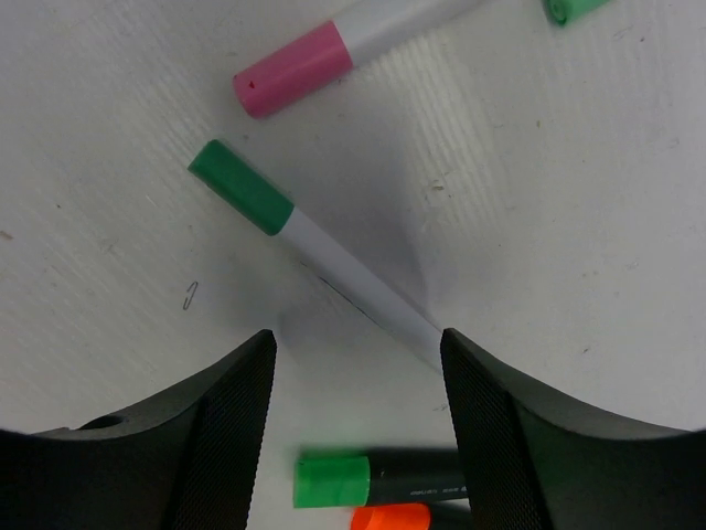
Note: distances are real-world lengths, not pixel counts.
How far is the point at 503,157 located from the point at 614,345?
103mm

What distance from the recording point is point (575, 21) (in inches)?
4.58

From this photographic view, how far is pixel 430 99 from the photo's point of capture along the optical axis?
0.405 ft

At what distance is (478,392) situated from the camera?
0.10 meters

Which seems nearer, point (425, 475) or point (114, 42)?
point (114, 42)

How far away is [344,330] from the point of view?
163 mm

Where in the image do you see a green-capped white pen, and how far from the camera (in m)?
[331,260], 0.146 m

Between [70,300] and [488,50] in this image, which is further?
[70,300]

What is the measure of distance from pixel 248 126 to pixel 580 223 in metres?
0.11

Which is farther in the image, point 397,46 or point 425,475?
point 425,475

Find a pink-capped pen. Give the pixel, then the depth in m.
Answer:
[320, 55], 0.109 m

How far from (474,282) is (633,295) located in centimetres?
6.7

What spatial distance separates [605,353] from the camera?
184 millimetres

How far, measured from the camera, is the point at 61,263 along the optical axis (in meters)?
0.14

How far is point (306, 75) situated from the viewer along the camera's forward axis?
0.367 feet

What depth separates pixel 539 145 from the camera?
13.3 cm

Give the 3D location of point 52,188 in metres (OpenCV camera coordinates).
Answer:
(-0.090, -0.024, 0.125)

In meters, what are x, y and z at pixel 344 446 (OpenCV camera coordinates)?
(-0.008, 0.080, 0.198)

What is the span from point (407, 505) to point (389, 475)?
0.04m
